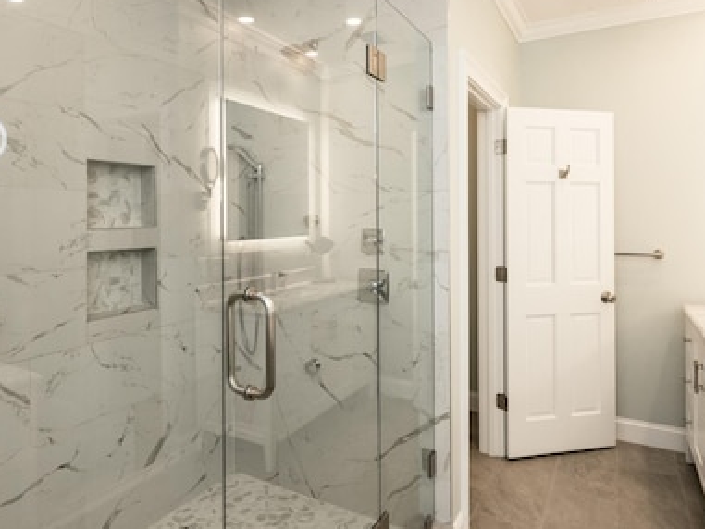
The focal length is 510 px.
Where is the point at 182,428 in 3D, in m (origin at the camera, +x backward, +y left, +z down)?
(-2.07, 0.67, 0.63)

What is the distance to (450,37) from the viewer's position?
2.04m

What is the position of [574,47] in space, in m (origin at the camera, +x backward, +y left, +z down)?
(-3.15, -1.45, -1.43)

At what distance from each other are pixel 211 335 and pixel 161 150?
2.39 ft

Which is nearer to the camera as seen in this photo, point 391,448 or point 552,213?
point 391,448

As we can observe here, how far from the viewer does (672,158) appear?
298cm

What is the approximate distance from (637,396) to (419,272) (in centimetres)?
196

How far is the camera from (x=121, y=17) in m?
1.75

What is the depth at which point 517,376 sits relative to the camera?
290 cm

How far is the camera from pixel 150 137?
73.2 inches

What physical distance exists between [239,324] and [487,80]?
1864 millimetres

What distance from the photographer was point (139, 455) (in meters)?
1.96

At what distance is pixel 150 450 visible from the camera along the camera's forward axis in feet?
6.51

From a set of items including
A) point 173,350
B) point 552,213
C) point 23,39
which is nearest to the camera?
point 23,39

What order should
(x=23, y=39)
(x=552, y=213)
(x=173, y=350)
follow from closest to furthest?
(x=23, y=39), (x=173, y=350), (x=552, y=213)

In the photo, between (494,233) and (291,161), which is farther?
(494,233)

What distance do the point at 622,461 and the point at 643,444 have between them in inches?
12.5

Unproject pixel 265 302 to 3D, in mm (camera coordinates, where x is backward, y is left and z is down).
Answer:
(-1397, 236, 97)

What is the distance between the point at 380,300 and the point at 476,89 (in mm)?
1225

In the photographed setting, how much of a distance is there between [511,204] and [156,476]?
2.16 metres

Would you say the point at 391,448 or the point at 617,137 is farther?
the point at 617,137

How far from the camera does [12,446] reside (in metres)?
1.58

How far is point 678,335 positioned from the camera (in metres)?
3.04
